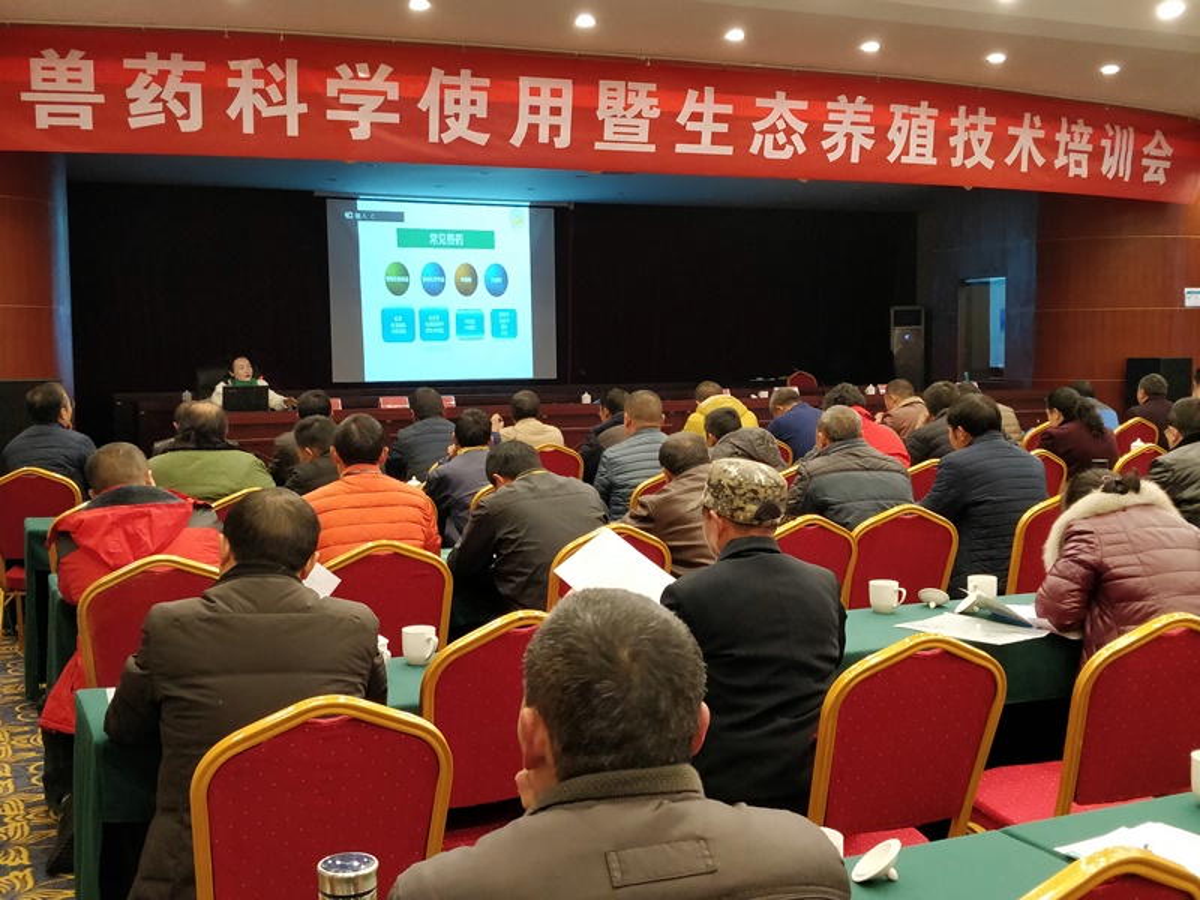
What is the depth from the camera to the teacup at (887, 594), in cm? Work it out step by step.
Edge pixels: (868, 594), (906, 594)
Actual size across the line of sight: about 10.7 cm
Size in pixels = 906 - 868 = 38 px
Focal length: about 830 px
Distance from the camera = focal length * actual size / size in pixels = 830 * 10.7 / 38 = 233.7 cm
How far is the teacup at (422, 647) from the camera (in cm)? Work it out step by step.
Edge pixels: (419, 624), (419, 666)
Actual size across the line of sight: about 10.1 cm
Size in pixels = 666 - 624 = 42 px
Distance from the camera = focal length * actual size / size in pixels = 830 * 10.1 / 42 = 199.6 cm
